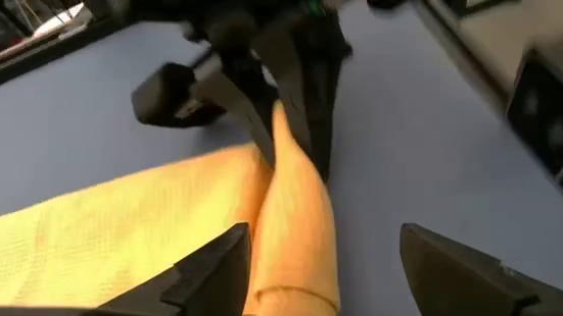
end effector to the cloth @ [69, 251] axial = 0.100 m
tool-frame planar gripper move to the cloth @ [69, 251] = left by 0.167 m / down by 0.064 m
